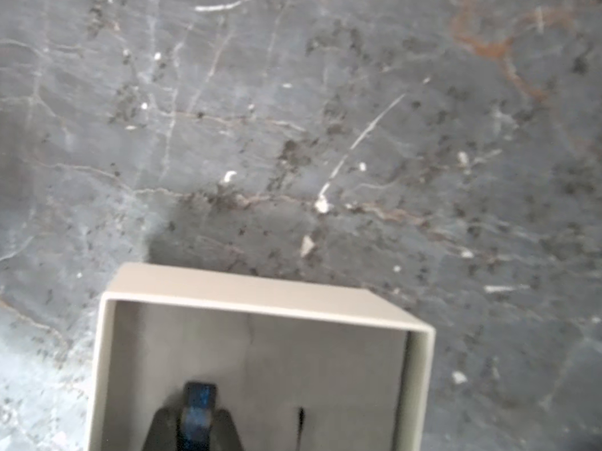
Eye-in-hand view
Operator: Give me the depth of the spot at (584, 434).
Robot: It's about 13.3 cm away.
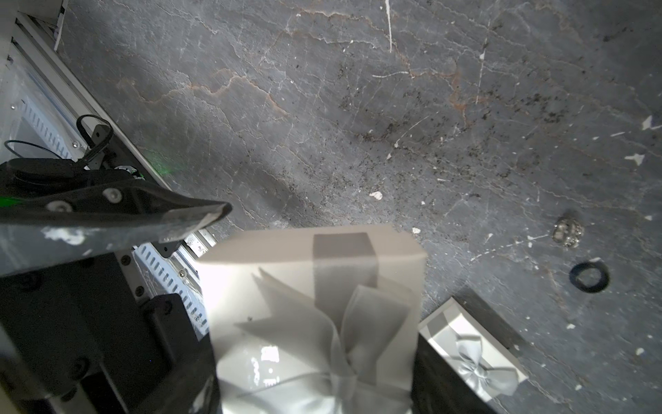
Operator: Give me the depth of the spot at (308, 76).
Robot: It's about 24.1 cm away.
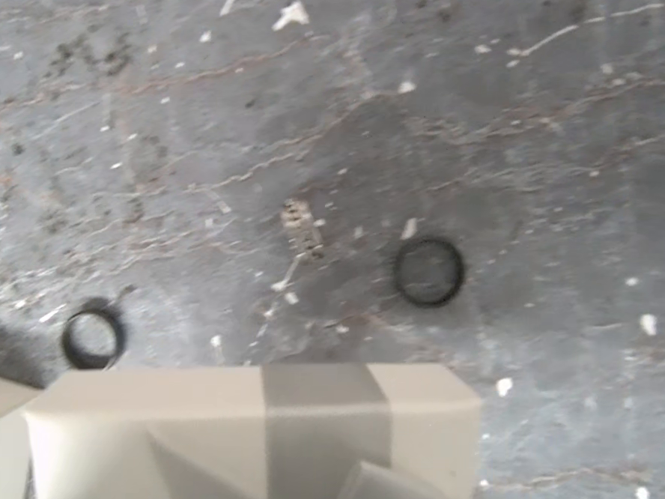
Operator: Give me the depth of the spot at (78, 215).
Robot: It's about 17.9 cm away.
